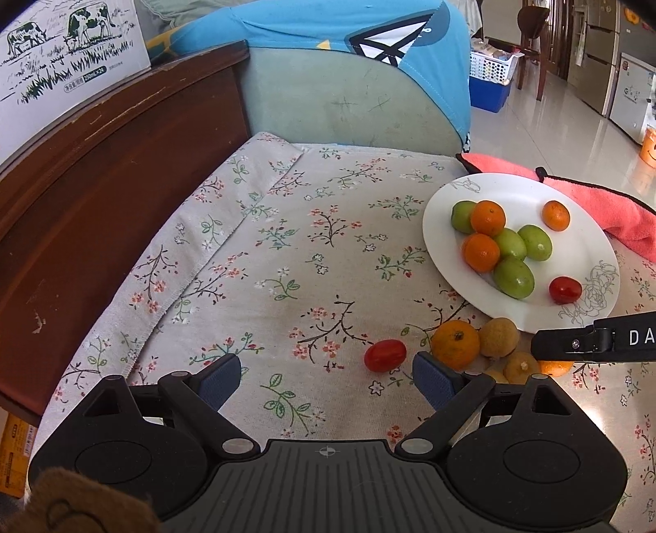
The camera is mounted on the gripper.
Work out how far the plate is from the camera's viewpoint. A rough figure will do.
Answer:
~281mm
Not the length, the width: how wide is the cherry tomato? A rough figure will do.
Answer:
~28mm
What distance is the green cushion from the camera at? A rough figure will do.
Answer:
~360mm
